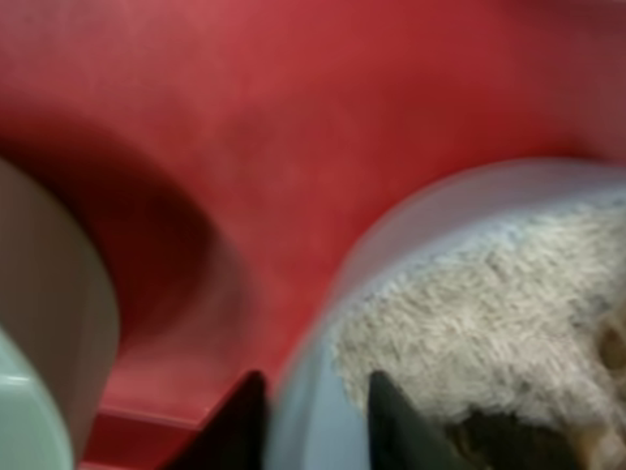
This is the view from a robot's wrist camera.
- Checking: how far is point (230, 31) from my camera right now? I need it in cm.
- Approximately 9.3 cm.
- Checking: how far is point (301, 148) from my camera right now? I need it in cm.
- Approximately 10.4 cm.
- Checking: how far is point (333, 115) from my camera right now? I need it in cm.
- Approximately 9.9 cm.
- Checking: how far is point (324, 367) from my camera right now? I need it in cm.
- Approximately 11.2 cm.
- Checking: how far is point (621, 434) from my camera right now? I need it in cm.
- Approximately 10.5 cm.
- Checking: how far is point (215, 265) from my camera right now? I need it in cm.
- Approximately 12.2 cm.
